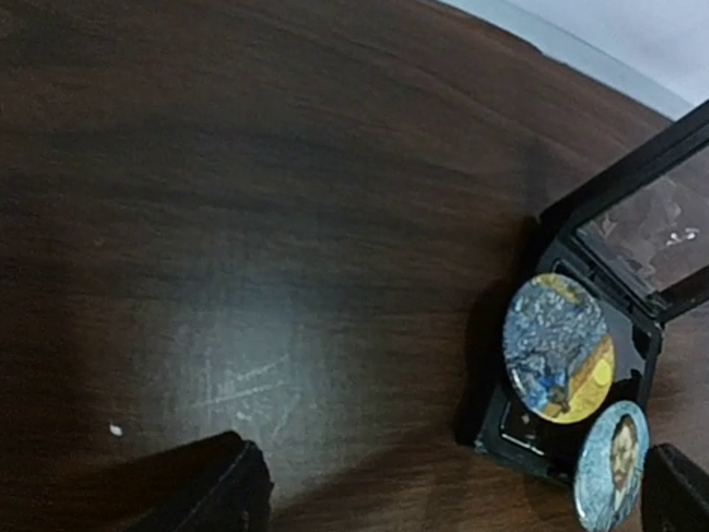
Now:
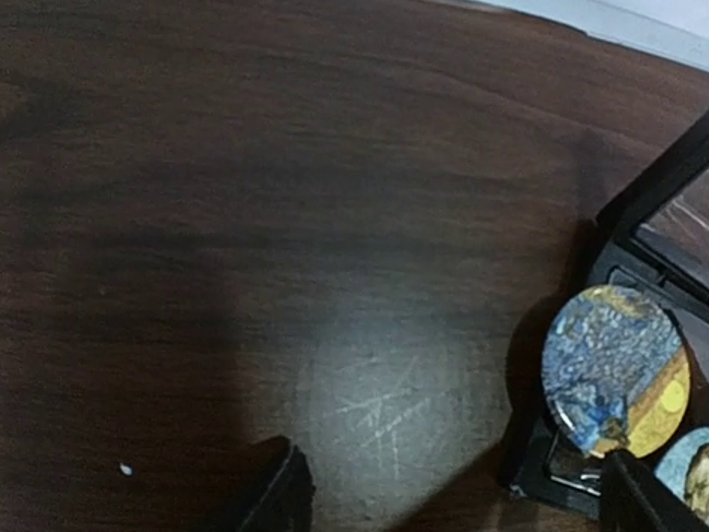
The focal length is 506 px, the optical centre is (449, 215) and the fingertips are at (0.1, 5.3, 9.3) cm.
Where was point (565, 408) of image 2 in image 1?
[521, 374]
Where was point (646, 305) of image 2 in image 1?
[582, 294]
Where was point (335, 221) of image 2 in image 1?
[327, 194]
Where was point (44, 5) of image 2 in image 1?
out of view
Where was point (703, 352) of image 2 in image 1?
[619, 339]
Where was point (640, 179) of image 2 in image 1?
[586, 187]
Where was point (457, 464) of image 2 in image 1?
[421, 423]
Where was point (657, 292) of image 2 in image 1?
[588, 284]
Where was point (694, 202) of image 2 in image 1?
[628, 212]
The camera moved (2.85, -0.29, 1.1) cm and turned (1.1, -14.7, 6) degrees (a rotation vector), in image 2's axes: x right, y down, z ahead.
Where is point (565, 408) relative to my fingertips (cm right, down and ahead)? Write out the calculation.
In image 1: (521, 374)
Lens distortion: large, but it has little effect on this depth
Without the rotation = (521, 374) rotated by (-1.1, 14.7, -6) degrees = (681, 381)
Shift in x = 681 − 565 = 116 px
Pixels from centre = 681 − 449 = 232 px
Depth = (focal length × move right − pixels from centre × move ahead) ÷ shift = (506 × 2.85 − 232 × 1.1) ÷ 116 = (1442.1 − 255.2) ÷ 116 = 1186.9 ÷ 116 = 10.2 cm
Right of the camera ≈ 2.5 cm
Down from the camera ≈ 4.2 cm
Offset = (right, down, depth) − fingertips = (2.5, 4.2, 10.2) − (0.1, 5.3, 9.3) = (2.4, -1.1, 0.9) cm
Between the fingers? maybe
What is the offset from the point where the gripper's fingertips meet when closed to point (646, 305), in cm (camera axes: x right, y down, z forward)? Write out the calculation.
In image 1: (582, 294)
Lens distortion: large, but it has little effect on this depth
Without the rotation = (582, 294) rotated by (-1.1, 14.7, -6) degrees = (744, 290)
Shift in x = 744 − 646 = 98 px
Pixels from centre = 744 − 449 = 295 px
Depth = (focal length × move right − pixels from centre × move ahead) ÷ shift = (506 × 2.85 − 295 × 1.1) ÷ 98 = (1442.1 − 324.5) ÷ 98 = 1117.6 ÷ 98 = 11.4 cm
Right of the camera ≈ 4.7 cm
Down from the camera ≈ 2.2 cm
Offset = (right, down, depth) − fingertips = (4.7, 2.2, 11.4) − (0.1, 5.3, 9.3) = (4.6, -3.1, 2.1) cm
Between the fingers? no
